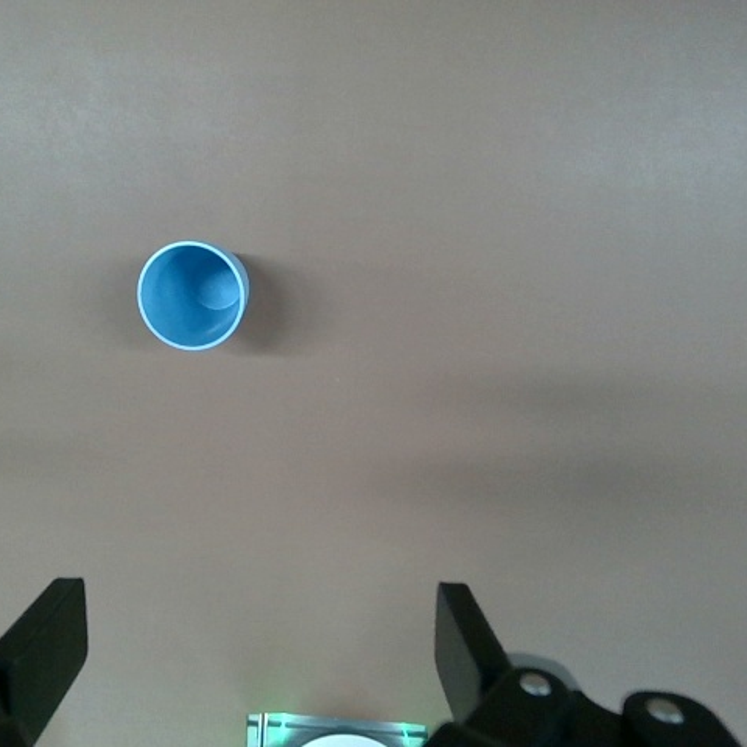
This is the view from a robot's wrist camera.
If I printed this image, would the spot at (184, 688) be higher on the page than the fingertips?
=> no
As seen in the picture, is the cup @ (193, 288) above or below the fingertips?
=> above
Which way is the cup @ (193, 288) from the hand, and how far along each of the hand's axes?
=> 8.5 cm left, 9.3 cm up and 38.4 cm forward
